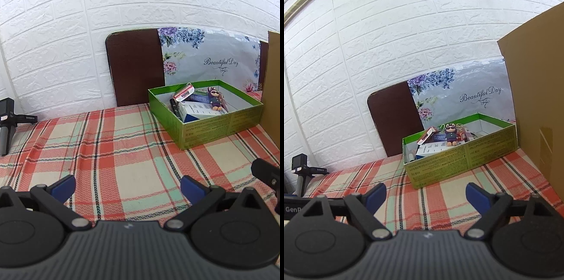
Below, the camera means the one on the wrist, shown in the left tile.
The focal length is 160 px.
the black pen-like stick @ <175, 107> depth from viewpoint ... 392 mm
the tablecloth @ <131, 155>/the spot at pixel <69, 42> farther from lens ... The spot at pixel <69, 42>
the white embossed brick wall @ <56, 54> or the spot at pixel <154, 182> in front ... The spot at pixel <154, 182>
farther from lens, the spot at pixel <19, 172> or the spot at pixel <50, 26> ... The spot at pixel <50, 26>
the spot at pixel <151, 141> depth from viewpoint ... 364 mm
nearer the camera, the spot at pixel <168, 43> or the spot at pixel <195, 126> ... The spot at pixel <195, 126>
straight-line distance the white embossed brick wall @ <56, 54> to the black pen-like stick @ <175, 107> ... 399 mm
